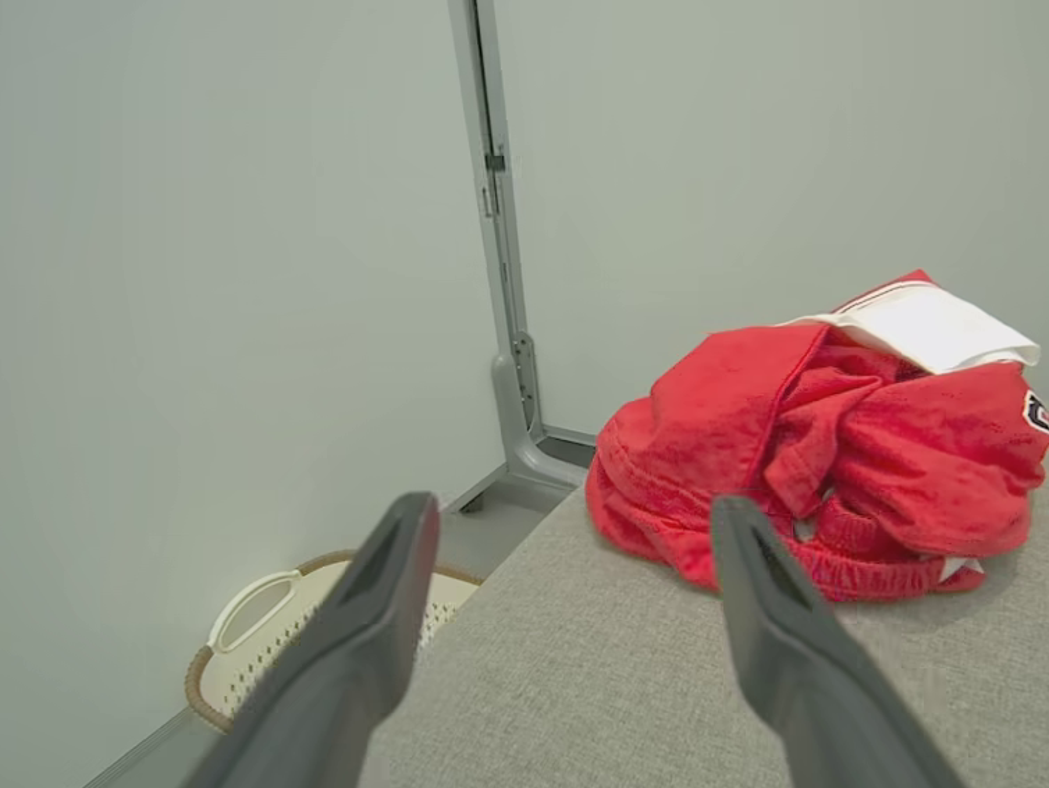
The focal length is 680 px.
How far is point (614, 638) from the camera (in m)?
0.310
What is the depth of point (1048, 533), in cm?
32.3
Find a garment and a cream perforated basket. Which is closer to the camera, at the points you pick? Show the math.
Garment: pixel (882, 454), depth ≈ 28.3 cm
Cream perforated basket: pixel (239, 652), depth ≈ 66.9 cm
Depths: 28.3 < 66.9
Closer: garment
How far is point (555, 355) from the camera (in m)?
1.034
